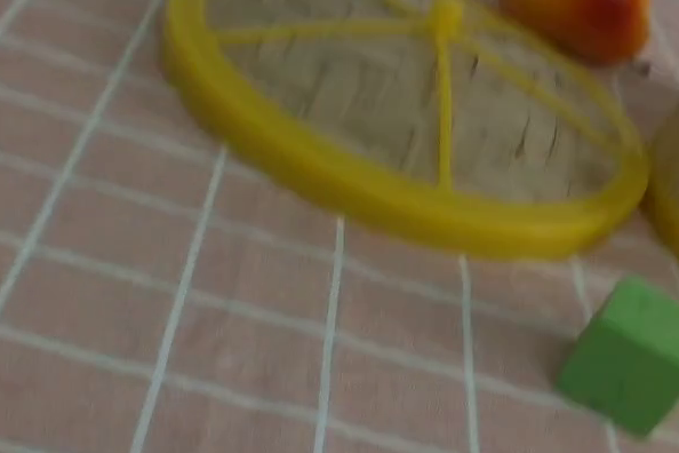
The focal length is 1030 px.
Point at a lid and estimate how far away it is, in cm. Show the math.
Position in the image: (405, 104)
Opposite edges: (165, 6), (637, 204)
Span in pixels = √((637 − 165)² + (204 − 6)²) = 512 px
Physical span ≈ 20.7 cm
Distance from the camera = focal length × physical span / span in pixels = 1030 × 20.7 / 512 = 41.6 cm
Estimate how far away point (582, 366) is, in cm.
33.0
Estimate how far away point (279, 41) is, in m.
0.40
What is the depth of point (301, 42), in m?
0.41
